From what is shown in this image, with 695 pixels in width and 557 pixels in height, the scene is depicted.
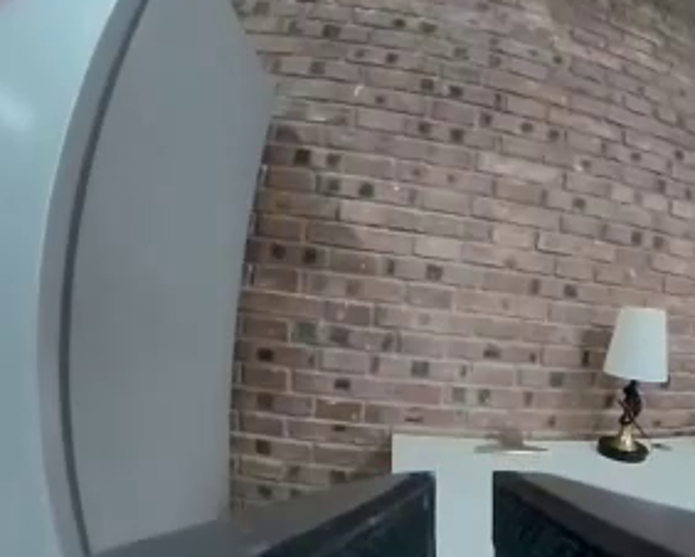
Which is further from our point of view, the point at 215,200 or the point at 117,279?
the point at 215,200

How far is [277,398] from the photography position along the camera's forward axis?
0.89 meters

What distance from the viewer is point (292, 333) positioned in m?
0.89

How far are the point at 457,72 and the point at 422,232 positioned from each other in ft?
1.45

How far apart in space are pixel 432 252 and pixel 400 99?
39.7 centimetres

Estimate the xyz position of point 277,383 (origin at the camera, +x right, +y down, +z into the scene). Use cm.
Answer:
(-17.2, 24.7, 89.5)

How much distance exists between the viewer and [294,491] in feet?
2.91

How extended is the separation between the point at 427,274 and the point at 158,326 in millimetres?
572

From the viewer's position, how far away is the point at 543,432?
0.83 m

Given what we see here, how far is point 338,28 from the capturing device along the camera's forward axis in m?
0.90

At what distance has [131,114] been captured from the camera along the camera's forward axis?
39.4 centimetres

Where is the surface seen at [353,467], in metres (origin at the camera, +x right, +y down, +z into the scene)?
(-0.001, 0.465, 0.875)

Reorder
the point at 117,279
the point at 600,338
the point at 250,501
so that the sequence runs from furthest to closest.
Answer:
the point at 250,501 → the point at 600,338 → the point at 117,279

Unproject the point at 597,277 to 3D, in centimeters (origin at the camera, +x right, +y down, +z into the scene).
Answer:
(64.6, -0.5, 82.2)

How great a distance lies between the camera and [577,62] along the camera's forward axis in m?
0.84

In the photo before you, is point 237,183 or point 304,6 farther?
point 304,6

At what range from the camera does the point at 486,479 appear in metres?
0.64

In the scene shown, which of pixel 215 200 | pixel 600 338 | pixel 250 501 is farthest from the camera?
pixel 250 501

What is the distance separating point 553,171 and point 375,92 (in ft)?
1.64

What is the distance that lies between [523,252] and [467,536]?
0.65 metres

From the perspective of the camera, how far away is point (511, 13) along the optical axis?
2.819 feet

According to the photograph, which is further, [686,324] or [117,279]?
[686,324]

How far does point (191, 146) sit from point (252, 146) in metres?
0.25
